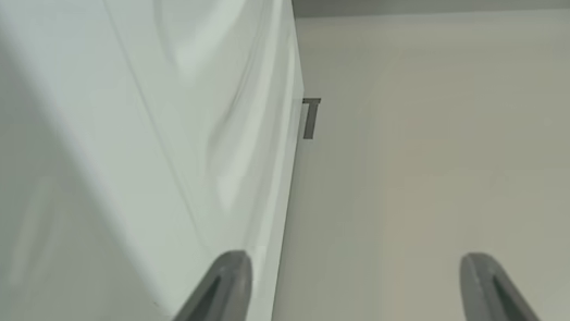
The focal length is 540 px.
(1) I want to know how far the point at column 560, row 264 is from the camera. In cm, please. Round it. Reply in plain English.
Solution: From where the picture was taken, the point at column 560, row 264 is about 45cm away.
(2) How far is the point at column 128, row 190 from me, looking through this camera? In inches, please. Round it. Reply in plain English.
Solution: The distance from the camera to the point at column 128, row 190 is 8in.
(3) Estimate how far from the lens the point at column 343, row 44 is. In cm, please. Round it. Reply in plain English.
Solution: The point at column 343, row 44 appears at a camera distance of 76cm.
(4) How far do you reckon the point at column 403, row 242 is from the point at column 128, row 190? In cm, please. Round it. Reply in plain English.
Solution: The distance separating the point at column 403, row 242 and the point at column 128, row 190 is roughly 34cm.
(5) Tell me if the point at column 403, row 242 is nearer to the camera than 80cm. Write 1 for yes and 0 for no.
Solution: 1
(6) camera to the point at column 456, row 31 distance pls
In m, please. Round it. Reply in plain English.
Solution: Looking through the camera, the point at column 456, row 31 is about 0.75m away.
